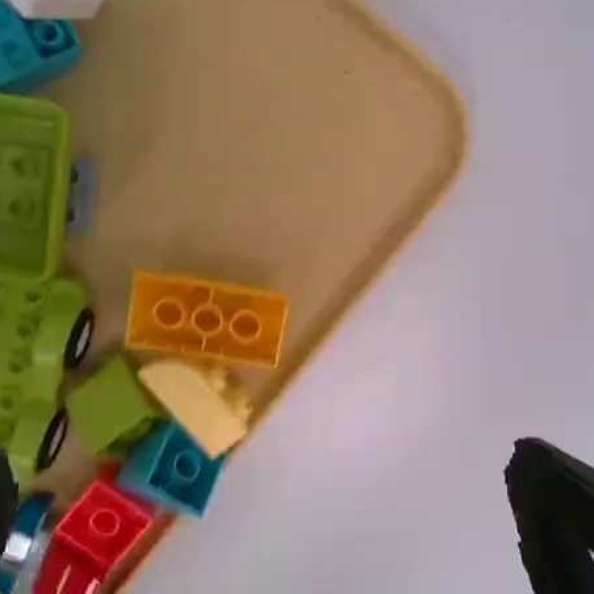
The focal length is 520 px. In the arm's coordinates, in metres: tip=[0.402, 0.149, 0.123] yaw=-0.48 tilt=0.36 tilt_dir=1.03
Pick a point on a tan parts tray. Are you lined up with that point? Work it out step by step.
Tan parts tray: pixel (355, 41)
Where the gripper would land: (255, 337)
Gap right in the image ≈ 0.045 m
Gap up in the image ≈ 0.127 m
Image right, in the arm's axes = (cos(yaw), sin(yaw)) = (cos(-0.48), sin(-0.48)) = (0.887, -0.462)
Image up, in the arm's axes = (-sin(yaw), cos(yaw)) = (0.462, 0.887)
Move = gap right × image right + gap up × image up = 0.045 × (0.887, -0.462) + 0.127 × (0.462, 0.887) = (0.099, 0.092) m
New position = tip + move = (0.402, 0.149) + (0.099, 0.092) = (0.501, 0.241) m
Distance to move = √(0.099² + 0.092²) = 0.135 m
Lined up (within 0.02 m)? 0.135 ≥ 0.02, so no
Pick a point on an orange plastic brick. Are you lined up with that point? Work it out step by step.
Orange plastic brick: pixel (208, 319)
Where the gripper would land: (255, 337)
Gap right in the image ≈ -0.020 m
Gap up in the image ≈ 0.008 m
Image right, in the arm's axes = (cos(yaw), sin(yaw)) = (cos(-0.48), sin(-0.48)) = (0.887, -0.462)
Image up, in the arm's axes = (-sin(yaw), cos(yaw)) = (0.462, 0.887)
Move = gap right × image right + gap up × image up = -0.020 × (0.887, -0.462) + 0.008 × (0.462, 0.887) = (-0.014, 0.016) m
New position = tip + move = (0.402, 0.149) + (-0.014, 0.016) = (0.388, 0.165) m
Distance to move = √((-0.014)² + 0.016²) = 0.021 m
Lined up (within 0.02 m)? 0.021 ≥ 0.02, so no
